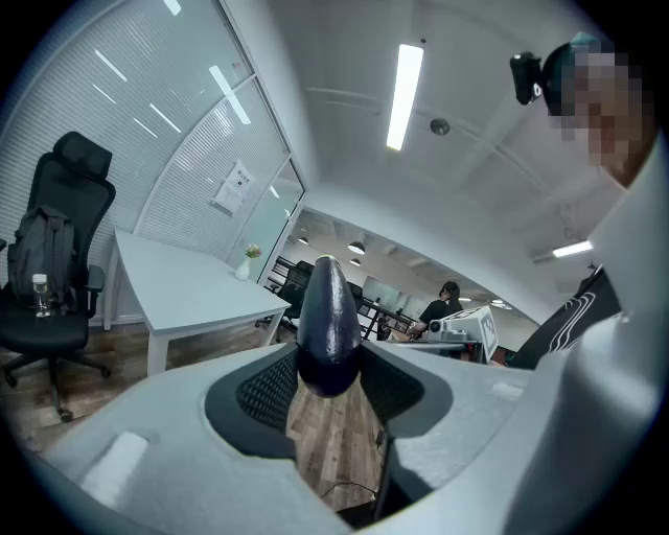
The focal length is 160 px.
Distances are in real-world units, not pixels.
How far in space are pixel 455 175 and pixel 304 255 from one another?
449.0cm

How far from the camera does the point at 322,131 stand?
2299 millimetres

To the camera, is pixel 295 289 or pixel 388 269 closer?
pixel 295 289

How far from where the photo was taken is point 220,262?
1.394 meters

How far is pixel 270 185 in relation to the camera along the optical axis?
6.262 feet

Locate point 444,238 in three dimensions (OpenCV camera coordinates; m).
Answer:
(2.229, -0.537, 2.761)

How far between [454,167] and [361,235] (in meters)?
3.297

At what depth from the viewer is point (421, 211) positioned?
2884 mm

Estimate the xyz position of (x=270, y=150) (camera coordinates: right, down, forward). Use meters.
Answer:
(-0.773, -1.403, 1.604)

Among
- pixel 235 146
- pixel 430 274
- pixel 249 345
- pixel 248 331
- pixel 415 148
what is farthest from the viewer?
pixel 430 274

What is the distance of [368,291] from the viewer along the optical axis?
4.902 meters

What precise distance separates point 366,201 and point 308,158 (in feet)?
4.462

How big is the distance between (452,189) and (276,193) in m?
3.475

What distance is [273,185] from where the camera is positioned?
6.728 feet

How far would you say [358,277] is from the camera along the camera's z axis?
4973 mm

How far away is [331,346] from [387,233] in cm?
301.4

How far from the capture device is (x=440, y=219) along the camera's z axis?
2827 mm

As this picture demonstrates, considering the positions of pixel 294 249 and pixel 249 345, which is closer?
pixel 249 345

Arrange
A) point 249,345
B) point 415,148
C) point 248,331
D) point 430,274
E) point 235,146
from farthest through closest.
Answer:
point 430,274, point 415,148, point 248,331, point 249,345, point 235,146

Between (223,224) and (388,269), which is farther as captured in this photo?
(388,269)

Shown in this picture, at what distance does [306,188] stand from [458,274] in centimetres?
346.0

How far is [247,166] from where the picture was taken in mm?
1434

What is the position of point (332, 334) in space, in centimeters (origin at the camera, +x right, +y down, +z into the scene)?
(0.0, 4.5, 9.6)
